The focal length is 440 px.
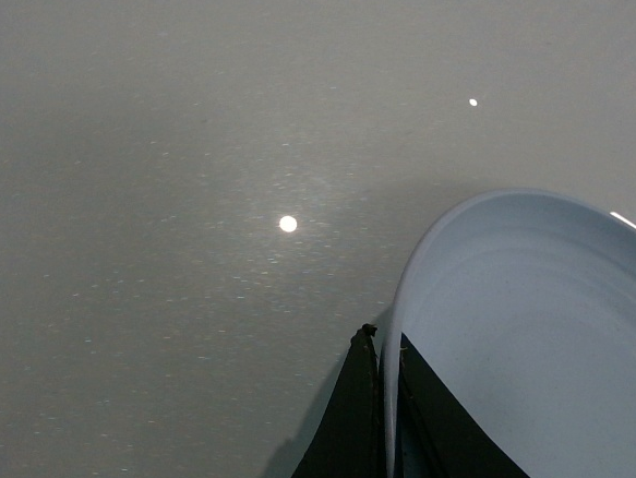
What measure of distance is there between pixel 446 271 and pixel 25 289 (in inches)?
4.80

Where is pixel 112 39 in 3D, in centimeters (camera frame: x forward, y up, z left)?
(17.3, 7.9, 8.2)

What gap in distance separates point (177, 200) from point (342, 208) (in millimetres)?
59

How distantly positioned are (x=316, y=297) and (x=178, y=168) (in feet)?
0.216

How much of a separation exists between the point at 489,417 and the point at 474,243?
5.4 centimetres

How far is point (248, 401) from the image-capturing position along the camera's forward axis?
0.394 feet

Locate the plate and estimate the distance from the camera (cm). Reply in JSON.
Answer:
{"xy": [546, 351], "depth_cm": 14.3}

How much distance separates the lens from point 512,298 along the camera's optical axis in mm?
147

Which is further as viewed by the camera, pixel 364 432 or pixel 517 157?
pixel 517 157

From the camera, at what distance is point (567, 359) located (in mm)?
146

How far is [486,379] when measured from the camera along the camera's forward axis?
5.03 inches

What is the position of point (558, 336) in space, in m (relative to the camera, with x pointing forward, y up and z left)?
(0.149, -0.034, -0.083)

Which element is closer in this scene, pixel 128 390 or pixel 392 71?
pixel 128 390

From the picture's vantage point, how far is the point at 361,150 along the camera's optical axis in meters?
0.181

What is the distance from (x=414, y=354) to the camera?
0.085 metres

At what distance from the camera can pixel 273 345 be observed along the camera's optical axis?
0.425 ft

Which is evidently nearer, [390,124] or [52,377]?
[52,377]

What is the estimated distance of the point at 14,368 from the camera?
4.35 inches
